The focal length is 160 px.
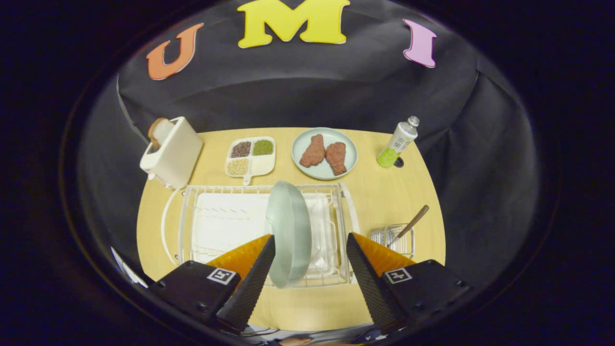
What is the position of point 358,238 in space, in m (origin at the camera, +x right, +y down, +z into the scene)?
(0.042, 0.064, 0.127)

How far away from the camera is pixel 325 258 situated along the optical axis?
31.6 cm

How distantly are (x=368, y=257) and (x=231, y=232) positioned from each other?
352 mm

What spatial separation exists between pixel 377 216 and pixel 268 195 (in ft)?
0.997

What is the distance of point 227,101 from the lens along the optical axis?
18.19 inches

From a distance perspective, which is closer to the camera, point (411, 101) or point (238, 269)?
point (238, 269)

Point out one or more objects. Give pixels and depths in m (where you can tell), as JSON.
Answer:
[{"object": "basket", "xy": [403, 241], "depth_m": 0.350}, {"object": "table", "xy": [384, 191], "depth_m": 0.437}, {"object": "toaster", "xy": [170, 151]}, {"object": "rack", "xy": [191, 226], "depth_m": 0.317}, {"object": "plate", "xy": [289, 235]}]

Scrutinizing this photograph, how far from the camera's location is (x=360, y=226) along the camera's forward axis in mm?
374

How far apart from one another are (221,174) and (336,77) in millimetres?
539

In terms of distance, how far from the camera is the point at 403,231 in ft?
0.878

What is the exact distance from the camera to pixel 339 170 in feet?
1.453

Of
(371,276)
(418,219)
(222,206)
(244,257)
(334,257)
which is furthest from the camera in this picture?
(222,206)

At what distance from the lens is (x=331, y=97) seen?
0.514m

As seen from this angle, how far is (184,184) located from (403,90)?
0.906m

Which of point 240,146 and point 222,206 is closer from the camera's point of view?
point 222,206

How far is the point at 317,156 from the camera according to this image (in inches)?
18.49

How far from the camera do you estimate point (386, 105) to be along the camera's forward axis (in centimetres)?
54.7

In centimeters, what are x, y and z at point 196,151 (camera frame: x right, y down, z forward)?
(-39.8, -10.1, 41.8)
